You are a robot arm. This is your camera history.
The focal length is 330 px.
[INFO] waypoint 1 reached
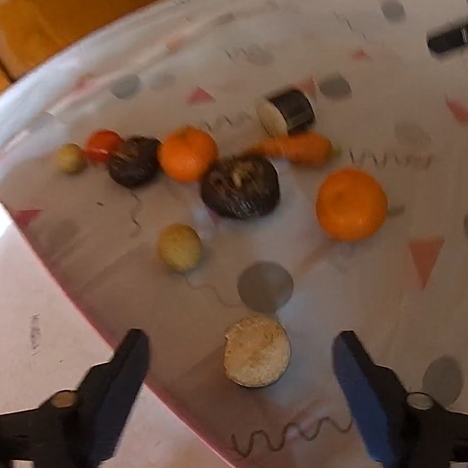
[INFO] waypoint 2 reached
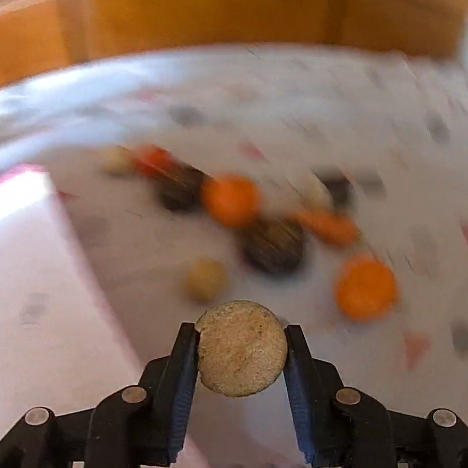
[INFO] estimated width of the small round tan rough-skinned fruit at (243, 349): 2.9 centimetres
